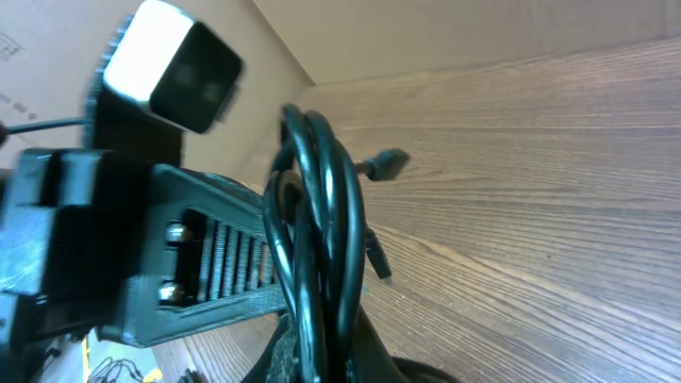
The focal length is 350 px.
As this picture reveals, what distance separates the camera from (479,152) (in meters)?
0.523

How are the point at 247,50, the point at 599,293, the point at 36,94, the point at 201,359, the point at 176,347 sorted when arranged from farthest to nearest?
1. the point at 247,50
2. the point at 36,94
3. the point at 176,347
4. the point at 201,359
5. the point at 599,293

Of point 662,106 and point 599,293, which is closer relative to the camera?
point 599,293

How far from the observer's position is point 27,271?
0.107m

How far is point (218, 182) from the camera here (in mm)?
129

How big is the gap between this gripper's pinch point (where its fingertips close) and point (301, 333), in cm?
2.8

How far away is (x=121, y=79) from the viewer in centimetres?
13.9

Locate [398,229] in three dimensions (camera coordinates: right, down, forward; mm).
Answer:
(93, 60, 526)

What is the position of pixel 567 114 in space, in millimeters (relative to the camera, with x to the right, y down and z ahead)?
(318, -104, 473)

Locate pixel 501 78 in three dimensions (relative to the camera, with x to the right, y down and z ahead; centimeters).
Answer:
(28.5, -19.3, 59.6)

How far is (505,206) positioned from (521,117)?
0.529 ft

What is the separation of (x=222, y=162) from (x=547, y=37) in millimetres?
828

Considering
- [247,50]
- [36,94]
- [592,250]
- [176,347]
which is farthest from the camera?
[247,50]

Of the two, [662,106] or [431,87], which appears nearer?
[662,106]

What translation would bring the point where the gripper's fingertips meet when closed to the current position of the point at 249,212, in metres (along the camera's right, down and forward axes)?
(-0.031, -0.027, 0.026)

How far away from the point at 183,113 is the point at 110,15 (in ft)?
2.852

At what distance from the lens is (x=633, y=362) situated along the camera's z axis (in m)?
0.288

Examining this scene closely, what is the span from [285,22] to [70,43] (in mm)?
490

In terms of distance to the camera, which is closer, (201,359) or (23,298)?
(23,298)

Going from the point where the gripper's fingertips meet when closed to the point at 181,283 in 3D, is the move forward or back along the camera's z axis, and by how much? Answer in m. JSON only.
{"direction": "forward", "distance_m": 0.027}

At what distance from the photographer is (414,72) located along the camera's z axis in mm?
775

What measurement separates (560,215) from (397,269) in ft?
0.693

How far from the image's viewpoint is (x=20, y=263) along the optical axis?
0.107 metres

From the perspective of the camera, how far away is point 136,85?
0.136 m

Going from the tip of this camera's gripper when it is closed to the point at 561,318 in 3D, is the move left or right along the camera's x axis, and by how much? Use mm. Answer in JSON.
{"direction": "right", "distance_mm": 220}

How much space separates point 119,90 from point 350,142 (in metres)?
0.634

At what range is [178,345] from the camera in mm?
680
